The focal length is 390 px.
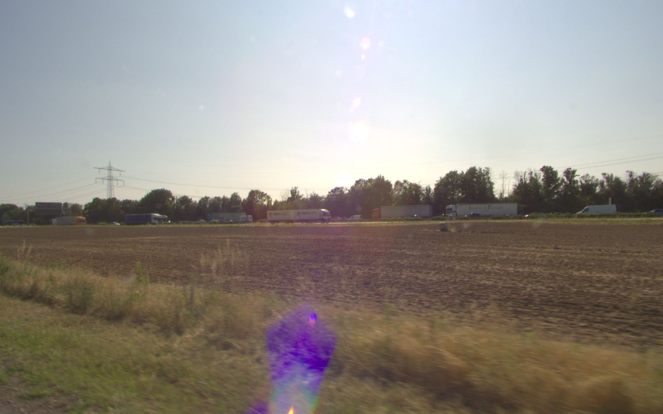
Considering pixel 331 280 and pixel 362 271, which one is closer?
pixel 331 280

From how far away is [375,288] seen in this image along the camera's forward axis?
10065 mm

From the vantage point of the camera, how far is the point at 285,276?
1187 cm

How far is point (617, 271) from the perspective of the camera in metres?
12.4

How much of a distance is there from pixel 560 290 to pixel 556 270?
3645mm

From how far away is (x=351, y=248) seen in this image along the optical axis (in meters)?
20.1

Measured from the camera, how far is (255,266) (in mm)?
14509

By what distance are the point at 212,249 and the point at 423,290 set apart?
47.3 feet

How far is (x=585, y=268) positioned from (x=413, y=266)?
5.56 meters

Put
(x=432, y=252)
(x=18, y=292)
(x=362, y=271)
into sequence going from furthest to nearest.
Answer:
(x=432, y=252), (x=362, y=271), (x=18, y=292)

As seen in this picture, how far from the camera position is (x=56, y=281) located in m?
8.16

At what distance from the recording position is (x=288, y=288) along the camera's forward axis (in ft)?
32.6

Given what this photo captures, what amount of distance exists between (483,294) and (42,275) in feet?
36.0

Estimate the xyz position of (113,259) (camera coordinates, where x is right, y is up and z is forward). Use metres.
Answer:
(-9.98, -2.30, 17.59)

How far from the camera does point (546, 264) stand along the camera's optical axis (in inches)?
548

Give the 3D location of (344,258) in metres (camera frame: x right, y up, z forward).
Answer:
(0.52, -2.05, 16.06)

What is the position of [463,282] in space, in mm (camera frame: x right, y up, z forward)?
(3535, -1960, 10407)

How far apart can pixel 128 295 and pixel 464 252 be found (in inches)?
594

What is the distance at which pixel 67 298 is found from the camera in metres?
7.36

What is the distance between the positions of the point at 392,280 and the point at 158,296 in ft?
20.8

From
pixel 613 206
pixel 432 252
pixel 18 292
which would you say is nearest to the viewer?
pixel 18 292

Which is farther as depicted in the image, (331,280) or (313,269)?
(313,269)

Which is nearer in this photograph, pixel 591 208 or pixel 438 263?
pixel 438 263
